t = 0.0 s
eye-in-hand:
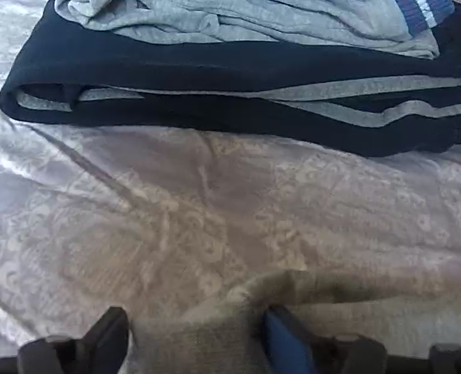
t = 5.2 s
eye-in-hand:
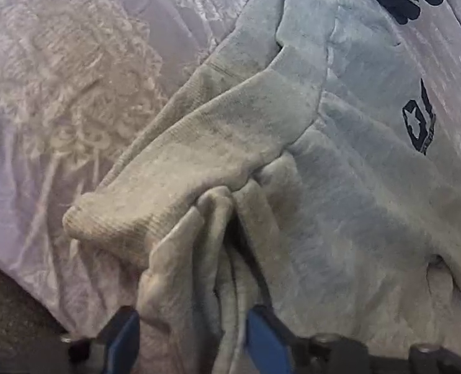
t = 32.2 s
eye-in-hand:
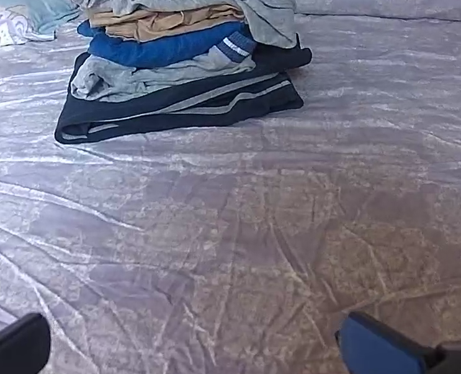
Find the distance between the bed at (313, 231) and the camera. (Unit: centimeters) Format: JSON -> {"estimate_cm": 41.2}
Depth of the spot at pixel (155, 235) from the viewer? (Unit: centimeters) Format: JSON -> {"estimate_cm": 42.1}
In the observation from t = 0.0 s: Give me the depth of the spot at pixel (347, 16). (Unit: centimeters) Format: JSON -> {"estimate_cm": 25.9}
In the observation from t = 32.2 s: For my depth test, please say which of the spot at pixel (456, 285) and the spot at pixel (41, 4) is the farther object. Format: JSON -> {"estimate": "spot at pixel (41, 4)"}
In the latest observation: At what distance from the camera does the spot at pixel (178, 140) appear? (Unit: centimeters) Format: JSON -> {"estimate_cm": 54.9}
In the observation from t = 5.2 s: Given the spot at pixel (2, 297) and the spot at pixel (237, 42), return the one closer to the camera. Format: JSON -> {"estimate": "spot at pixel (2, 297)"}
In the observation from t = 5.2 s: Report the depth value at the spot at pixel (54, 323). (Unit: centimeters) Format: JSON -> {"estimate_cm": 17.5}
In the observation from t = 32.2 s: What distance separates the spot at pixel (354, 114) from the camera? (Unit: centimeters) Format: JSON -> {"estimate_cm": 57.7}
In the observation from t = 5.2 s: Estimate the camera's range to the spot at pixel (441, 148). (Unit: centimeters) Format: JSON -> {"estimate_cm": 51.0}
